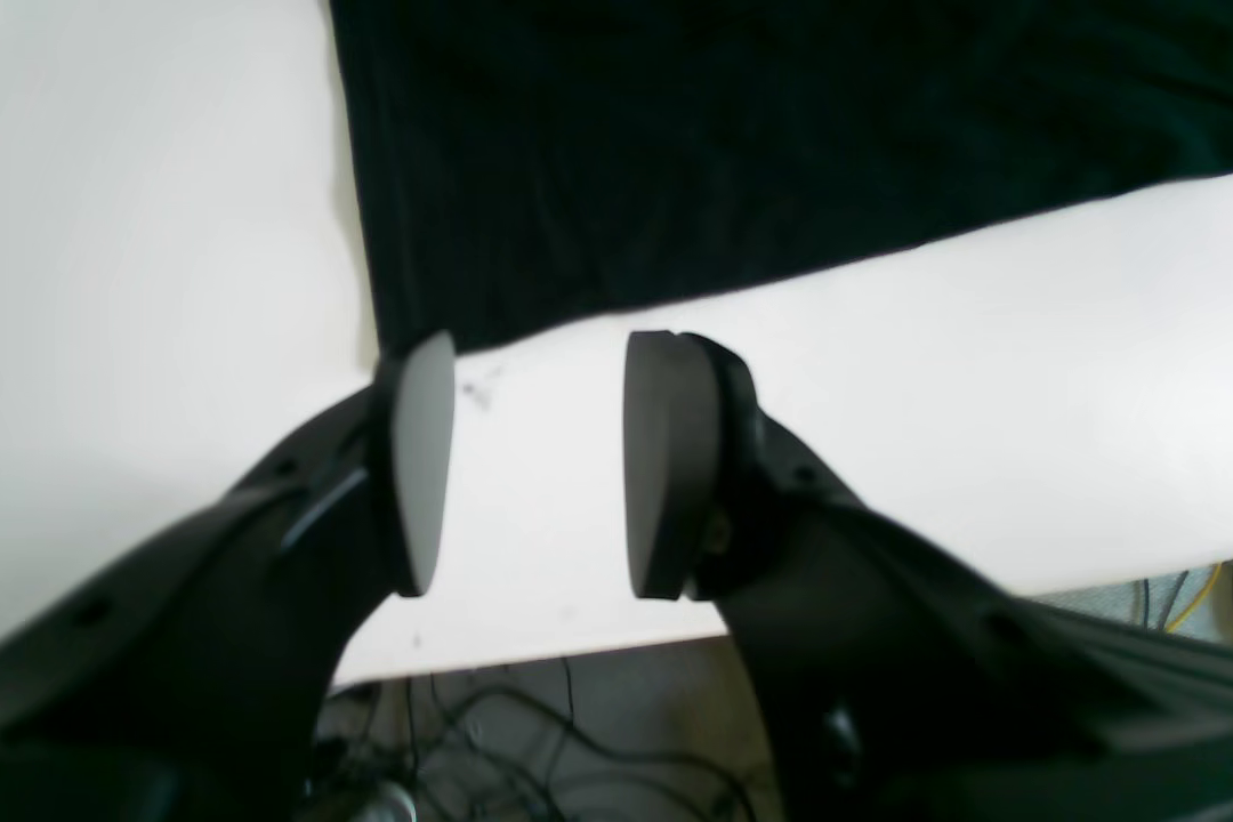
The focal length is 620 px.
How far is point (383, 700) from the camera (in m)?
0.979
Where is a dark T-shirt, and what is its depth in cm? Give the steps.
Pixel: (630, 152)
Endpoints: (356, 174), (1216, 174)
Size in the image = 1216 − 356 = 860 px
Physical size ≈ 30.1 cm
Depth = focal length × physical size / size in the image = 620 × 30.1 / 860 = 21.7 cm
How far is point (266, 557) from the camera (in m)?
0.070
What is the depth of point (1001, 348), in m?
0.202
